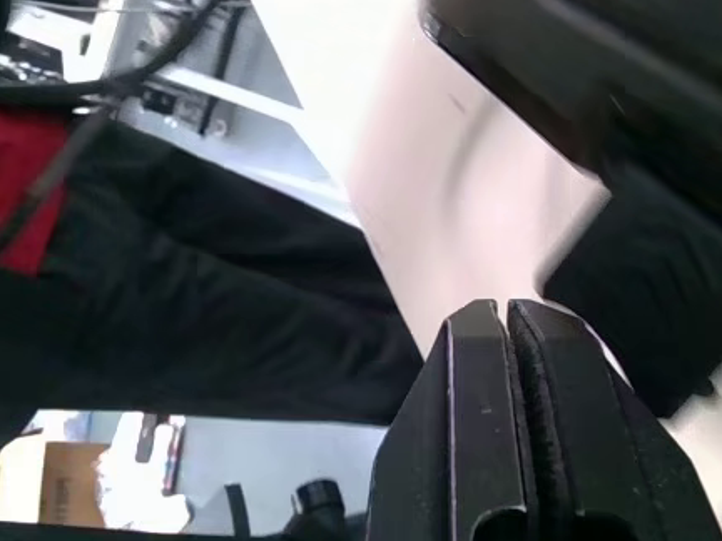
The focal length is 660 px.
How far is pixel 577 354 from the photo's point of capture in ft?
0.235

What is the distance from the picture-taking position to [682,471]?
61 millimetres

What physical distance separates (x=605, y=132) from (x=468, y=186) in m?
0.086

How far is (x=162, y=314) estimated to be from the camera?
648mm

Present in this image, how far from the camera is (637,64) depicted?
9.0 centimetres

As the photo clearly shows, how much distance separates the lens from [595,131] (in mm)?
97

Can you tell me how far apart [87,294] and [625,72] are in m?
0.590

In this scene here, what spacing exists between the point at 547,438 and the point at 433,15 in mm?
123

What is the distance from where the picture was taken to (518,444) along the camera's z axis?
63 mm

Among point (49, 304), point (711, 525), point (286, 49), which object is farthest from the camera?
point (49, 304)

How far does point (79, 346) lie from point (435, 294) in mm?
504

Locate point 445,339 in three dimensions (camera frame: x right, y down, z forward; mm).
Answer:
(10, 8, 78)

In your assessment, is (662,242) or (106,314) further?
(106,314)

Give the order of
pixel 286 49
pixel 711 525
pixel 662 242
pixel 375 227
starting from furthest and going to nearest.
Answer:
pixel 286 49 > pixel 375 227 > pixel 662 242 > pixel 711 525

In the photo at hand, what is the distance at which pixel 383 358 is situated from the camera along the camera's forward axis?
0.783 meters

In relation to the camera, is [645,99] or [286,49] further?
[286,49]

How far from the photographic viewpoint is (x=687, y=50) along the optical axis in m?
0.085

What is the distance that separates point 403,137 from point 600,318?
137mm

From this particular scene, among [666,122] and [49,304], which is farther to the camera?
[49,304]

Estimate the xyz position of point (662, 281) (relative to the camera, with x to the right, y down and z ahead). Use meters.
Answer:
(0.038, 0.001, 0.081)

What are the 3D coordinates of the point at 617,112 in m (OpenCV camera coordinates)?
(0.037, -0.023, 0.094)

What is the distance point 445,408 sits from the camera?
0.222 ft

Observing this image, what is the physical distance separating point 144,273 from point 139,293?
0.068ft
